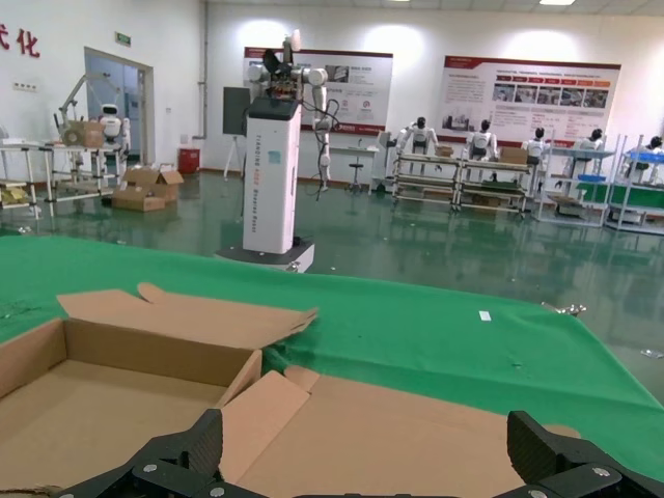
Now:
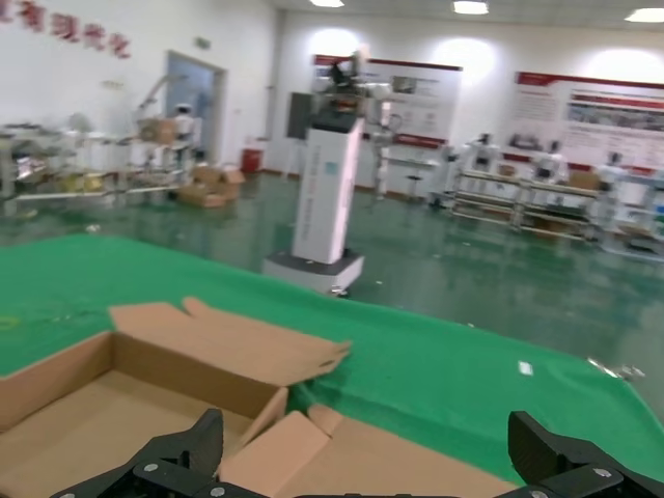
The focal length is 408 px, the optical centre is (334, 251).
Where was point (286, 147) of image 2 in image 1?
[224, 144]
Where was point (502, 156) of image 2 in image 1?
[438, 138]
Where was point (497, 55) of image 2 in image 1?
[424, 40]
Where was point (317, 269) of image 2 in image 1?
[270, 260]
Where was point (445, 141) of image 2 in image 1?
[382, 127]
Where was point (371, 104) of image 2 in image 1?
[309, 90]
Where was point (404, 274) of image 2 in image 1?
[355, 259]
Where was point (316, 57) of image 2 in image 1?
[247, 50]
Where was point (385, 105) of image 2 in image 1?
[323, 90]
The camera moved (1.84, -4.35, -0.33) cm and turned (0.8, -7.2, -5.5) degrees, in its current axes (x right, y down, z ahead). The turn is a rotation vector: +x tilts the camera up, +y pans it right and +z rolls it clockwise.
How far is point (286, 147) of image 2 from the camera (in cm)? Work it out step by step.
Same point in image 1: (224, 144)
Lens distortion: small
Corrected for the turn = (224, 144) rotated by (-0.8, 7.2, 5.5) degrees = (288, 145)
Parallax in x = 288 - 286 = 2 px, too small to triangulate
Estimated depth ≈ 714.2 cm
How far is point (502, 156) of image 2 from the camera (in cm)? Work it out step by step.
Same point in image 1: (438, 138)
Lens distortion: small
Corrected for the turn = (438, 138) rotated by (-0.8, 7.2, 5.5) degrees = (505, 153)
Parallax in x = 505 - 502 = 3 px, too small to triangulate
Estimated depth ≈ 625.9 cm
